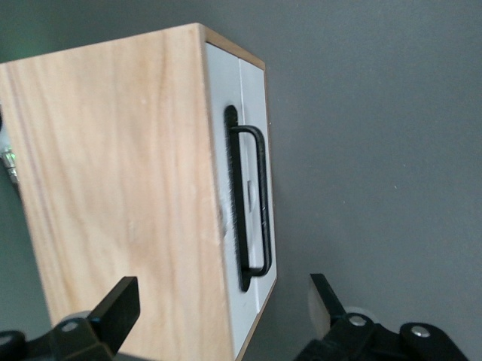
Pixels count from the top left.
**How wide must the gripper open to fit around the handle, in mm?**
About 34 mm

**If you measured the handle with a tape, what would you get along its longest side, in mm?**
About 169 mm

